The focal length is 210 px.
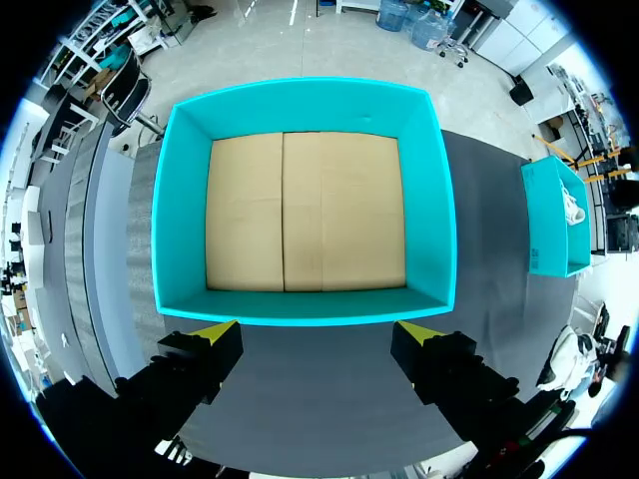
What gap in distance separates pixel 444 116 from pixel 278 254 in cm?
143.0

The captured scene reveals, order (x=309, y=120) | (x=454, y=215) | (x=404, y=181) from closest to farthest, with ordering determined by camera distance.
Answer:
1. (x=454, y=215)
2. (x=309, y=120)
3. (x=404, y=181)

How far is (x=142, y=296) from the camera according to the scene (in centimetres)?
34.8

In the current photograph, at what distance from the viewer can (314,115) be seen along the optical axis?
292mm

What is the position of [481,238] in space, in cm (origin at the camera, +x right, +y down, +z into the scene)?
(34.8, -1.4, 34.9)

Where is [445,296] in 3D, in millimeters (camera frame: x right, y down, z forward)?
(155, 63, 216)

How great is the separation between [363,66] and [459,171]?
116.3cm

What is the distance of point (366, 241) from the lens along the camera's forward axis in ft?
1.13

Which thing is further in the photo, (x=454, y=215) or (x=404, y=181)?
(x=404, y=181)

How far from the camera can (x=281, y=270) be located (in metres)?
0.34

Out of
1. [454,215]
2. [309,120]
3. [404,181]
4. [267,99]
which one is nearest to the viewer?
[454,215]

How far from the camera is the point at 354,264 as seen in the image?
344mm

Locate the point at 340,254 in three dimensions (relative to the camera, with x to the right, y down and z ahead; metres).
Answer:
(0.038, 0.017, 0.343)

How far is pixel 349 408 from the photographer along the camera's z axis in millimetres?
346

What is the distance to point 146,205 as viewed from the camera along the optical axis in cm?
34.7

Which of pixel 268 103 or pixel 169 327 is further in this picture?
pixel 169 327

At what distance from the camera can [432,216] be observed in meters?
0.25

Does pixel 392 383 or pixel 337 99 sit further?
pixel 392 383

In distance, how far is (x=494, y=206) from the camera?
1.148 feet

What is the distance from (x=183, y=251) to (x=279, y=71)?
4.585ft

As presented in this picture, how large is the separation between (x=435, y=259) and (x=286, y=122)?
31.4 cm

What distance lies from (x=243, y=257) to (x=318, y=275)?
0.13 metres

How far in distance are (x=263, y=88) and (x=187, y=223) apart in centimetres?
22.8
